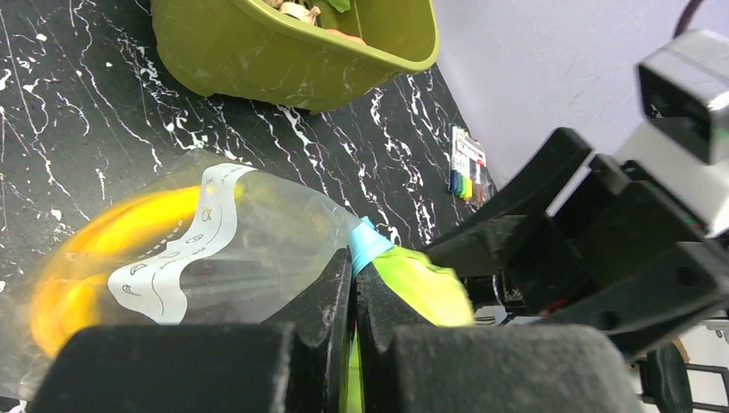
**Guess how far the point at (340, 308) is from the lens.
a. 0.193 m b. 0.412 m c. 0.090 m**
c.

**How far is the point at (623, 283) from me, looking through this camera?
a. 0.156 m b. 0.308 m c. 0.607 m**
a.

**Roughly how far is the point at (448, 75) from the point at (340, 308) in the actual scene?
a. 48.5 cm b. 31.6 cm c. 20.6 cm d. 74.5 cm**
d.

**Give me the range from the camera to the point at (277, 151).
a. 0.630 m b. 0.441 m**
b.

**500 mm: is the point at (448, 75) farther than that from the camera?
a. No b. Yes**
b.

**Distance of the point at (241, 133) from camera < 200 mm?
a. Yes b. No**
b.

